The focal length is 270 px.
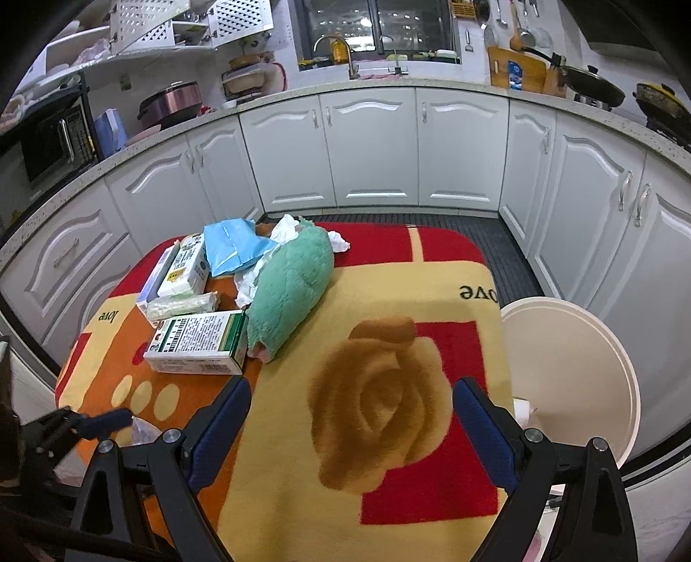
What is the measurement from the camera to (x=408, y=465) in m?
0.143

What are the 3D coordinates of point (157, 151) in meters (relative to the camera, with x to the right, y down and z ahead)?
(-0.685, -0.554, 0.648)

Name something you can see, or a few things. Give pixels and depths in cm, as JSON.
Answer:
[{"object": "cream bin", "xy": [575, 359], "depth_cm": 30.2}, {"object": "blanket-covered bench", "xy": [432, 277], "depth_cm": 25.8}, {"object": "green plush cloth", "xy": [294, 285], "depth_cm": 21.3}]

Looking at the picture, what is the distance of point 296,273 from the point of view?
0.709 ft

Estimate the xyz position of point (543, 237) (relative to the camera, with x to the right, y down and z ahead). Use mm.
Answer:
(745, -263, 797)

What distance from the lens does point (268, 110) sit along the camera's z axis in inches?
41.16

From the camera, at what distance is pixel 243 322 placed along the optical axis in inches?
8.42

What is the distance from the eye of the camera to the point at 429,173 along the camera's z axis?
1204 millimetres

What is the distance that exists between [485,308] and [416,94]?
3.950ft

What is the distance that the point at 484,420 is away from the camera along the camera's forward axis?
7.9 centimetres

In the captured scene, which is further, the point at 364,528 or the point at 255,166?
the point at 255,166

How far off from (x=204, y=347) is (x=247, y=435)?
80 mm

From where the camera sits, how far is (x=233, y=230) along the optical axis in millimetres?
294

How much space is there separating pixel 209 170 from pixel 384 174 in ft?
2.830

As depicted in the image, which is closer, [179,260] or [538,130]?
[179,260]

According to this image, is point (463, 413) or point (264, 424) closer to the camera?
point (463, 413)

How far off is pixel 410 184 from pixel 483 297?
1.232 metres

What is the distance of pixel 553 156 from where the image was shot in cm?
60.3
